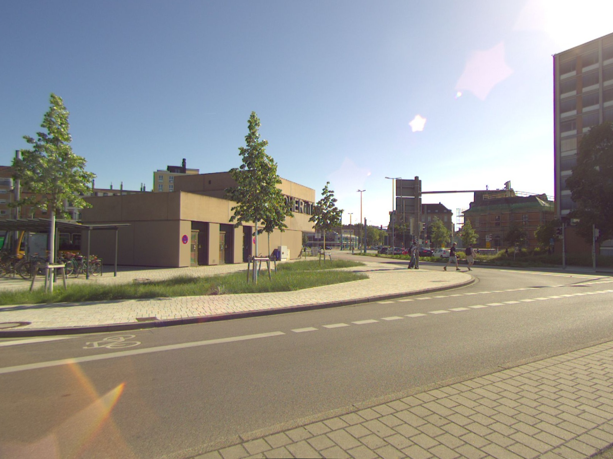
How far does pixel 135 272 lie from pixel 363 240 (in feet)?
200

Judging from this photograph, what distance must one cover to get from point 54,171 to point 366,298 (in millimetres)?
9784

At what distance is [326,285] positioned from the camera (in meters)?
12.8

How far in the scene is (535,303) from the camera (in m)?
9.10

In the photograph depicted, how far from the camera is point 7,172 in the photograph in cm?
1087

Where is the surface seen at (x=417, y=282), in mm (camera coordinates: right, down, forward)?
(3927, 1821, 13453)

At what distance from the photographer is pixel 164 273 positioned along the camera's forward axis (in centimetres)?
1889

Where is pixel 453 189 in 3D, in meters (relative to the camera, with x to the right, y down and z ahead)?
(10.50, -2.75, 27.25)

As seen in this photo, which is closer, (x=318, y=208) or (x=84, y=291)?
(x=84, y=291)

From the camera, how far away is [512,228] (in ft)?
175

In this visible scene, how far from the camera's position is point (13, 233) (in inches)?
906

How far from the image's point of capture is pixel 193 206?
24.2 meters

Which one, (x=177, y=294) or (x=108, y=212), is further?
(x=108, y=212)

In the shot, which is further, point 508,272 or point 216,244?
point 216,244

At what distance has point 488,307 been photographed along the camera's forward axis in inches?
336

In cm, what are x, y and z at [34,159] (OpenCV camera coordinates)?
(-787, -195, 1077)

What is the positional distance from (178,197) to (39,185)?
39.5ft

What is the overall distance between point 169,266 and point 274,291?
1252cm

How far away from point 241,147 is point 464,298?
8855 millimetres

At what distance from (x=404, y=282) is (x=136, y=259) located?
710 inches

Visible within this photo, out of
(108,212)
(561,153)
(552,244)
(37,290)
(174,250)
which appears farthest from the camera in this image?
(561,153)

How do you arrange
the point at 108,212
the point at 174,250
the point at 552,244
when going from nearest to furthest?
the point at 174,250
the point at 108,212
the point at 552,244

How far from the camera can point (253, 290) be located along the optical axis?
11.5m
